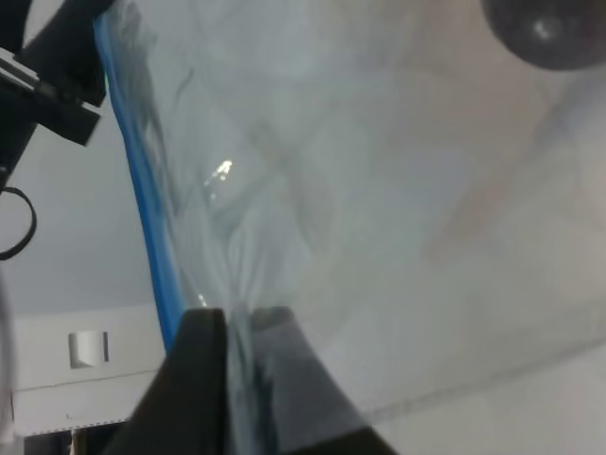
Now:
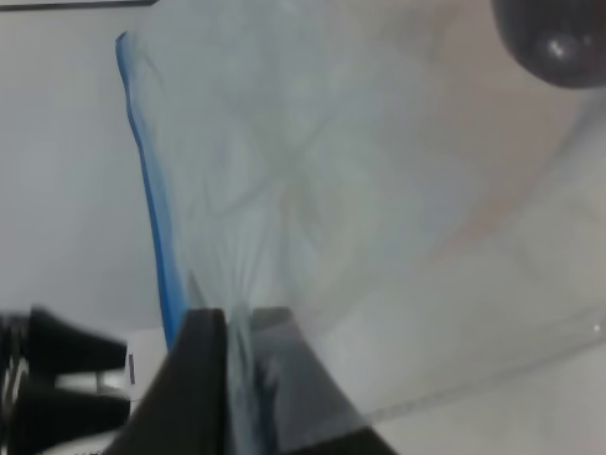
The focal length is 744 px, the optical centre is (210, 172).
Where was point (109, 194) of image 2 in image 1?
[86, 170]
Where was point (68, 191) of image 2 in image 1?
[44, 166]
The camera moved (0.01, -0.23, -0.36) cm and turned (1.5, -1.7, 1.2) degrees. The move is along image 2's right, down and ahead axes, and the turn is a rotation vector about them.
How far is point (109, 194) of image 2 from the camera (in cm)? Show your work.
Match in image 1: (86, 170)
Lens distortion: small
Corrected for the turn = (86, 170) rotated by (-1.5, 1.7, -1.2) degrees = (109, 192)
Disparity in y = 192 - 194 = -2 px, too small to triangulate
Depth by eye ≈ 93.9 cm
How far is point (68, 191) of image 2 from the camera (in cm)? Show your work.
Match in image 1: (44, 166)
Lens distortion: small
Corrected for the turn = (44, 166) rotated by (-1.5, 1.7, -1.2) degrees = (67, 189)
Disparity in y = 189 - 191 = -2 px, too small to triangulate
Depth by eye ≈ 93.0 cm
